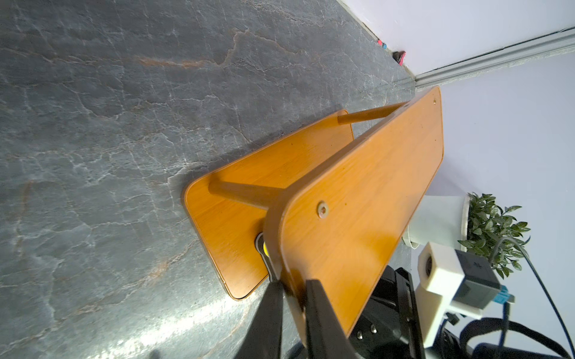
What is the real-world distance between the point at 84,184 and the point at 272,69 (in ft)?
0.696

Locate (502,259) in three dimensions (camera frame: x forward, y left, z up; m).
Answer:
(0.427, -0.451, -0.164)

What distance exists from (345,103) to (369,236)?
0.930 feet

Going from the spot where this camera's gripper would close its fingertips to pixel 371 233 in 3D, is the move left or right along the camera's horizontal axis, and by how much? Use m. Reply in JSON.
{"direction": "right", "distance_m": 0.056}

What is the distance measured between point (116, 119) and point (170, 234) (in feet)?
0.321

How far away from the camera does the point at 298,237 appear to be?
9.2 centimetres

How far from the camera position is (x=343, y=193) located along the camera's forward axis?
0.114m

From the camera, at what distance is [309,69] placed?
30.0cm

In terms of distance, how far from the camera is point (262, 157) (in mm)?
238

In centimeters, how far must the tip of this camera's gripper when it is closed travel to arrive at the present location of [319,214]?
3.7

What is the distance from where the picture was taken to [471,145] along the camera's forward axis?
0.594 meters

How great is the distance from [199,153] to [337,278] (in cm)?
16.1

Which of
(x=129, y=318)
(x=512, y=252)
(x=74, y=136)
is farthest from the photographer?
(x=512, y=252)

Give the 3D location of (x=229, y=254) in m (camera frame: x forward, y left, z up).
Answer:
(0.214, 0.063, -0.077)

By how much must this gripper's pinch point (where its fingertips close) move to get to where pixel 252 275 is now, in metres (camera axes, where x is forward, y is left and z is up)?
(0.140, 0.043, -0.057)

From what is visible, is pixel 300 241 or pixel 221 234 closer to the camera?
pixel 300 241

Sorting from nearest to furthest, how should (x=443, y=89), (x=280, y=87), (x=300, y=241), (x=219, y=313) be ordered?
1. (x=300, y=241)
2. (x=219, y=313)
3. (x=280, y=87)
4. (x=443, y=89)

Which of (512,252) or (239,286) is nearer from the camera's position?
(239,286)

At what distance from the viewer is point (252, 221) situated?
0.229m

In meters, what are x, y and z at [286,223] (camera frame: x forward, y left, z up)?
(0.087, 0.001, -0.019)

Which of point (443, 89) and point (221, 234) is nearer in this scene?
point (221, 234)

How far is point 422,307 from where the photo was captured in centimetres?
19.3

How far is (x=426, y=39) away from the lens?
49.5cm

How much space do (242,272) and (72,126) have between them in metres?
0.187

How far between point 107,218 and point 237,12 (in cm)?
22.5

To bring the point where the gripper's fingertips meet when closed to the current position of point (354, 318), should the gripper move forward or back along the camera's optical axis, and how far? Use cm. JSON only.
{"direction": "forward", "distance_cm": 3.0}

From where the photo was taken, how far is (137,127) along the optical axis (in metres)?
0.164
